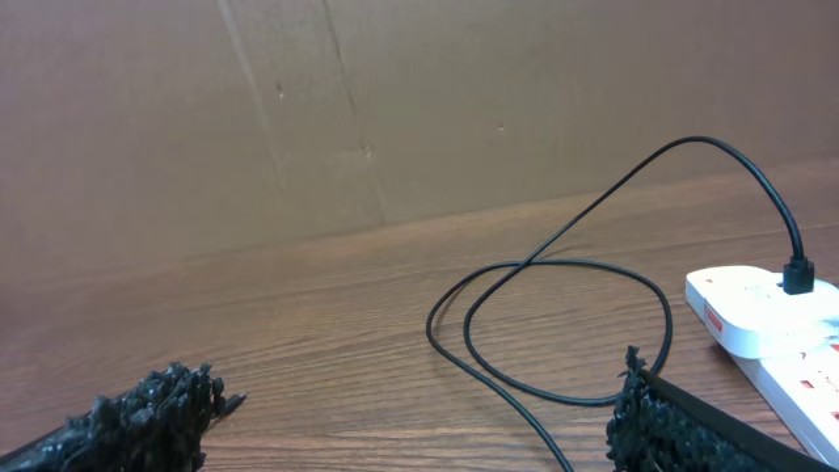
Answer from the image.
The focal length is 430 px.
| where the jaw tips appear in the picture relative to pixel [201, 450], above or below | Above |
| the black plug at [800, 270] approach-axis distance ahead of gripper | 15.2 centimetres |
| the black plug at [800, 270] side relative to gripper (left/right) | Right |
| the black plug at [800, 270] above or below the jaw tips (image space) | Above |
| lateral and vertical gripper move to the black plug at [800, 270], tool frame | Right: 23.1 centimetres; down: 5.4 centimetres |
